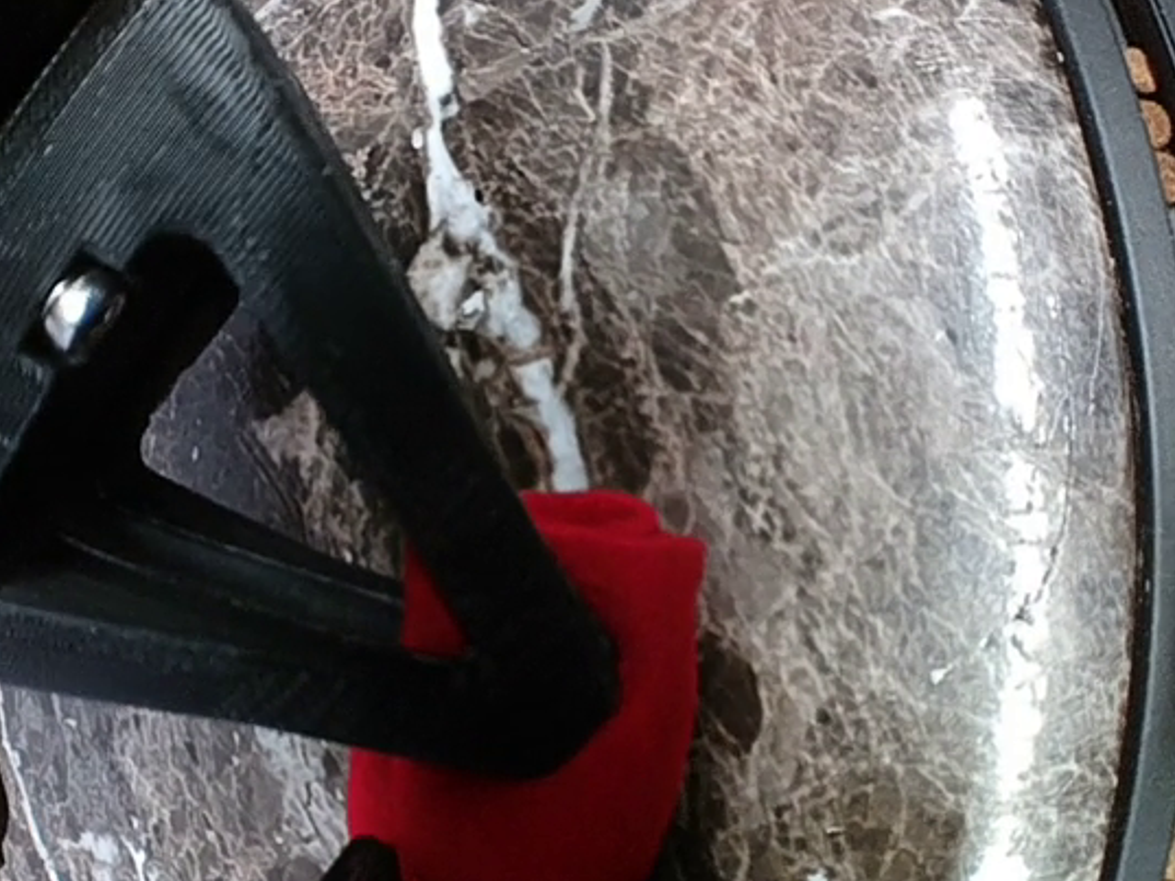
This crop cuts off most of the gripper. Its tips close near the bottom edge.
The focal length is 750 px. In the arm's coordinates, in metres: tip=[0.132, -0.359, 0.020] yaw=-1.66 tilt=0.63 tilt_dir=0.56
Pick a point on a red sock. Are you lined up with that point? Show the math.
Red sock: pixel (526, 873)
Where the gripper would land if it went straight down: (516, 858)
Error right in the image: about 0.005 m
Error up in the image: about 0.002 m
Image right, in the arm's axes = (cos(yaw), sin(yaw)) = (cos(-1.66), sin(-1.66)) = (-0.089, -0.996)
Image up, in the arm's axes = (-sin(yaw), cos(yaw)) = (0.996, -0.089)
Move = error right * image right + error up * image up = 0.005 * (-0.089, -0.996) + 0.002 * (0.996, -0.089) = (0.002, -0.005) m
Goal = tip + move = (0.132, -0.359) + (0.002, -0.005) = (0.134, -0.364) m
Distance to move = sqrt(0.002^2 + (-0.005)^2) = 0.005 m
Lined up (within 0.02 m)? 0.005 < 0.02, so yes
